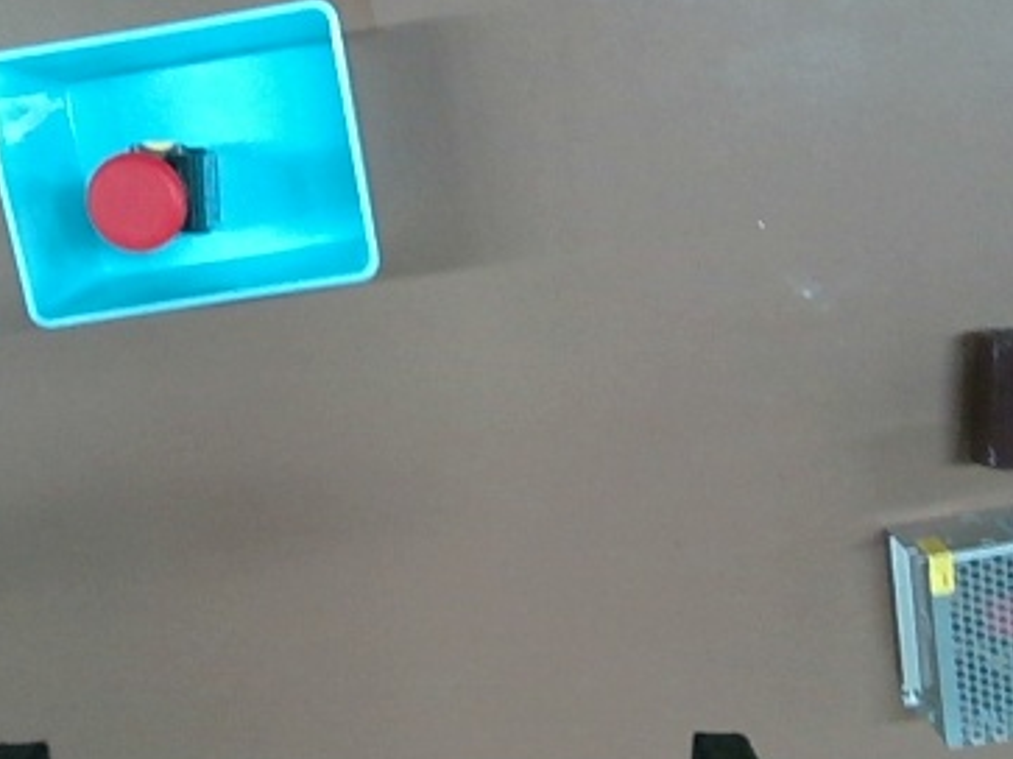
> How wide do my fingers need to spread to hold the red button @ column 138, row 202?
3.9 cm
